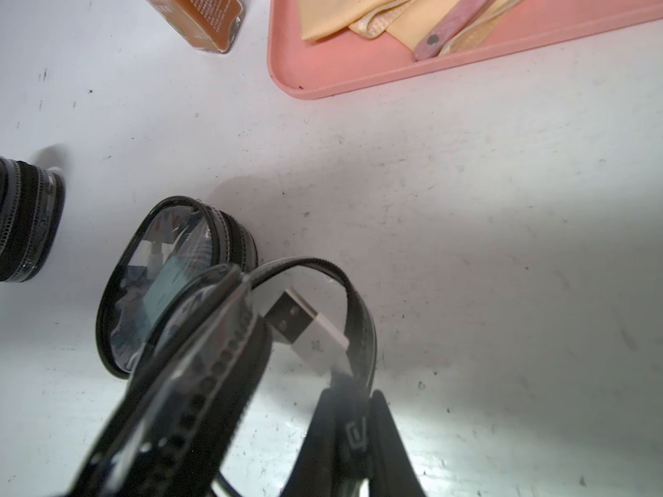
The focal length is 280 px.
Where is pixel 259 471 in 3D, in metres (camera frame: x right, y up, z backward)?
(-0.040, -0.119, -0.164)

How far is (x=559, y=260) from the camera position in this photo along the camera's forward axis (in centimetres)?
12.4

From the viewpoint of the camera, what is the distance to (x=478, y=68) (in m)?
0.152

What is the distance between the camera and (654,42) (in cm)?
12.2

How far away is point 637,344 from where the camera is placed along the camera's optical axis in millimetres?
108

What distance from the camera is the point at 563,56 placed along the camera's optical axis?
136 millimetres

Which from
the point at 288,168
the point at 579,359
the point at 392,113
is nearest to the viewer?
the point at 579,359

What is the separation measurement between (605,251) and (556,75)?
0.287ft

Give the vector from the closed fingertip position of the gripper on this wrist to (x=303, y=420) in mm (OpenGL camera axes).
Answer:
(-23, -40, -64)

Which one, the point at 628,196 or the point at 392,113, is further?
the point at 392,113

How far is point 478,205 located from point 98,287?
0.955 ft

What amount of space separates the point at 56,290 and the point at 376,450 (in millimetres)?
318

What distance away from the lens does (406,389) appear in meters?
0.141

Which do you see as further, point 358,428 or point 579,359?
point 579,359

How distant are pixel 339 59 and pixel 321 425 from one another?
0.195 m

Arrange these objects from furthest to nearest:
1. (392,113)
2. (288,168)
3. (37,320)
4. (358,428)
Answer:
(37,320) → (288,168) → (392,113) → (358,428)

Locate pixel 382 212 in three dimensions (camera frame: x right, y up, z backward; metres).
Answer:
(0.030, 0.020, -0.160)

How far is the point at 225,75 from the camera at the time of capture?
229 mm

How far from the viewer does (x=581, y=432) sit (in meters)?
0.112

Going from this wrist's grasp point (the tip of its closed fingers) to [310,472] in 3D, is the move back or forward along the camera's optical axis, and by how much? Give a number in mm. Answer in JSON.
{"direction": "back", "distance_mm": 32}

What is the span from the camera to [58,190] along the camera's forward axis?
28.2 cm

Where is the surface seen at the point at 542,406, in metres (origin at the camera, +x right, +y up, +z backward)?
(0.094, -0.066, -0.118)

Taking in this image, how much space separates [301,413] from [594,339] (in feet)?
0.486

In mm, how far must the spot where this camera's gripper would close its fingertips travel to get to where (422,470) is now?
73

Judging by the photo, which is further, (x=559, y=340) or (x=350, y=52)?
(x=350, y=52)

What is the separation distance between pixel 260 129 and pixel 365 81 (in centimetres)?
8.2

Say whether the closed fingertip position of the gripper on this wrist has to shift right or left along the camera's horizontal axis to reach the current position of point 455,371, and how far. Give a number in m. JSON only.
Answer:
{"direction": "right", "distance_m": 0.053}
